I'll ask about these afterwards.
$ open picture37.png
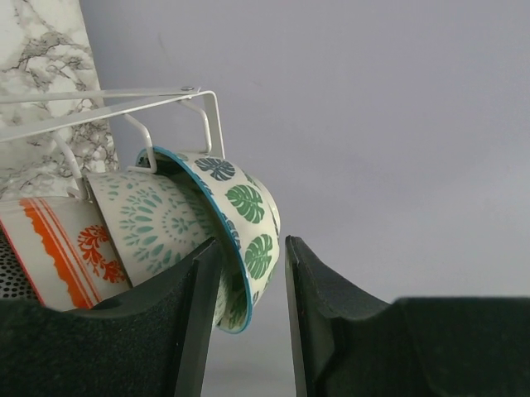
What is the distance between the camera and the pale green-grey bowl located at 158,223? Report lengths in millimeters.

It's 143 mm away.

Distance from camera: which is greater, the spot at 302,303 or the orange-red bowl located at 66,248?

Probably the orange-red bowl located at 66,248.

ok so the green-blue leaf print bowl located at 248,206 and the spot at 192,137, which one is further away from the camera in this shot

My answer is the spot at 192,137.

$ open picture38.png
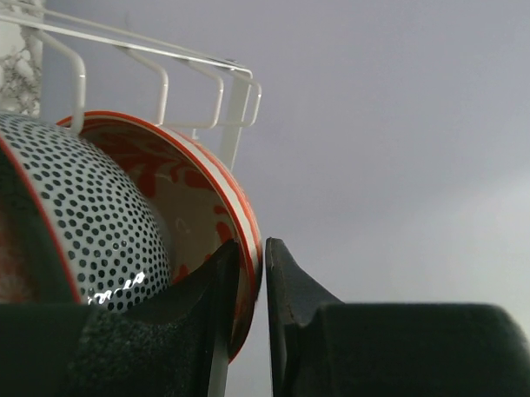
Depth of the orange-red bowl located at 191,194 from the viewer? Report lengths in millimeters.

Somewhere near 165 mm.

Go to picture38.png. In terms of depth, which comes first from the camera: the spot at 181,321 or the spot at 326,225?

Looks like the spot at 181,321.

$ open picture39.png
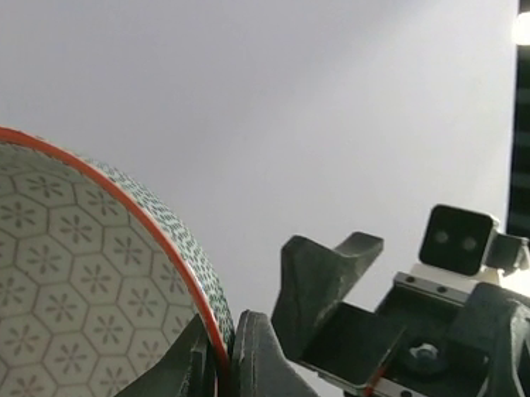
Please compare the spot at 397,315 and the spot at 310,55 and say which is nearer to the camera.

The spot at 397,315 is the nearer one.

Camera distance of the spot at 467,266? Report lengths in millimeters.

354 mm or so.

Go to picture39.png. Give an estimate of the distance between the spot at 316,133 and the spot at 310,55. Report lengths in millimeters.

Somewhere around 84 mm.

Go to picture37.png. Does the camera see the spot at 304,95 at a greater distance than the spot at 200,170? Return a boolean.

true

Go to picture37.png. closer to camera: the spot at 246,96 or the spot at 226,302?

Closer: the spot at 226,302

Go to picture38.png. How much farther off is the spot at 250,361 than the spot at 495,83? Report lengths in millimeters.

That's about 120 mm.

